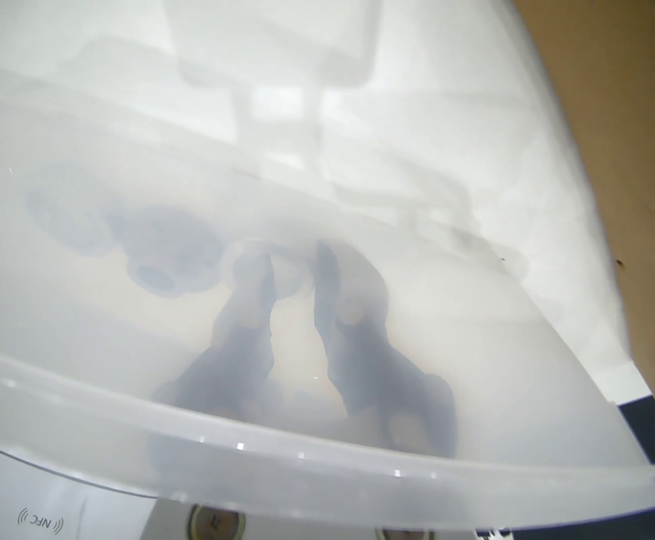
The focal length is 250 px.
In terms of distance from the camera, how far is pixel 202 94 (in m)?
0.089

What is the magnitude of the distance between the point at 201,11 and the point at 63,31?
0.054 metres

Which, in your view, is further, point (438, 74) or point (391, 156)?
point (391, 156)

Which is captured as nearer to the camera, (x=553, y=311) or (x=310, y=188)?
(x=310, y=188)

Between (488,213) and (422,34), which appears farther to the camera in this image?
(488,213)

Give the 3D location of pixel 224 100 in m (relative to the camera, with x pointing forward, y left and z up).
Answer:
(0.089, 0.033, 0.059)

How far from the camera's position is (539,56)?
66mm

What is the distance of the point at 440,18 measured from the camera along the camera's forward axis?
0.066 meters

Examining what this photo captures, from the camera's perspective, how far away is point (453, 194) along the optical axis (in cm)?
10.3

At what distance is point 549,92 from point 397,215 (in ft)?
0.218

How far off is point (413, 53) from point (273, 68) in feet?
0.151

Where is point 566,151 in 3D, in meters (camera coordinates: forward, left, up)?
(0.083, -0.095, 0.041)

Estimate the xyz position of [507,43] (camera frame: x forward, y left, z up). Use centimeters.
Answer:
(6.6, -5.9, 6.6)

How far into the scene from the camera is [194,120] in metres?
0.095

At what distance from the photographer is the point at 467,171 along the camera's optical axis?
0.095 meters

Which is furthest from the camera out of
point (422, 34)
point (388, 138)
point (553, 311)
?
point (553, 311)

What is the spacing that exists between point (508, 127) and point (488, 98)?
0.54 inches

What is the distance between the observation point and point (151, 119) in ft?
0.318

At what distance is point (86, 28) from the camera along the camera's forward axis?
76 millimetres

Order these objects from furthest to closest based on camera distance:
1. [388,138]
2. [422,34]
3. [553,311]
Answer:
[553,311] → [388,138] → [422,34]

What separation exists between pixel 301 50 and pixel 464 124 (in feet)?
0.202

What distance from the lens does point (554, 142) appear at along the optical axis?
0.269ft
